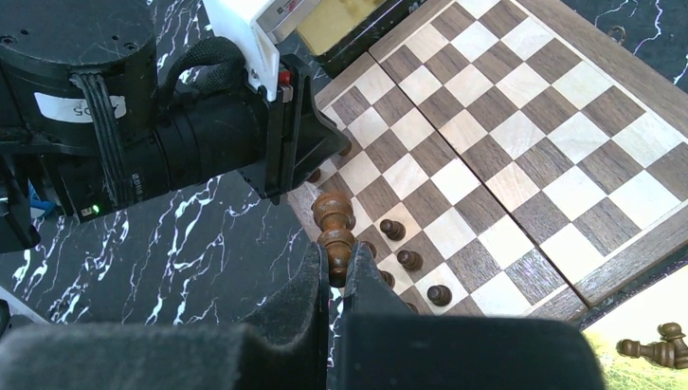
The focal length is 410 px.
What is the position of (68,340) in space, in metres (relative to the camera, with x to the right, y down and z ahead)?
(-0.022, 0.012, 0.033)

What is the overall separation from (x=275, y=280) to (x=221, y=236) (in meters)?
0.086

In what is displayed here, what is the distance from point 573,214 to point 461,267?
0.087 m

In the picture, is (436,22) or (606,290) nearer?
(606,290)

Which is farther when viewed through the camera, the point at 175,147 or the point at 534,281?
the point at 534,281

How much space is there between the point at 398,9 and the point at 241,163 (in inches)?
8.76

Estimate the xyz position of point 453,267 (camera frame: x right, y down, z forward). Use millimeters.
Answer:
(82, 54, 303)

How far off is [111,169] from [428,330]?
0.202 metres

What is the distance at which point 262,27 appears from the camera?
0.664 feet

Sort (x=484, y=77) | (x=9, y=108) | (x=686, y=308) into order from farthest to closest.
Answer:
(x=484, y=77) > (x=686, y=308) > (x=9, y=108)

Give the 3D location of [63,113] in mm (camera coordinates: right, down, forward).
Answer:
(-112, -33, 170)

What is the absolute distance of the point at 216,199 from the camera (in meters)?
0.458

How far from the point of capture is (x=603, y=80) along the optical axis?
29.6cm

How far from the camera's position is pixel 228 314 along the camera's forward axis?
16.06 inches

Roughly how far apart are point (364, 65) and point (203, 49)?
0.639 feet

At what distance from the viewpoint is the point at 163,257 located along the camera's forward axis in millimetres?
467

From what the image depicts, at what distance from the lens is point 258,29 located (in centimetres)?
20.2

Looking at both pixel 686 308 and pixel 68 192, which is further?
pixel 686 308

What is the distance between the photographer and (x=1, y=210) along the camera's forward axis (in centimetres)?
18.6

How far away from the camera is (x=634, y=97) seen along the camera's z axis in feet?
0.931

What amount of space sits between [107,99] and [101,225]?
1.397 ft

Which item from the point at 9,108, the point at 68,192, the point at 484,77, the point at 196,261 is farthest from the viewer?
the point at 196,261

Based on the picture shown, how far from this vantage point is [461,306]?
29.3cm
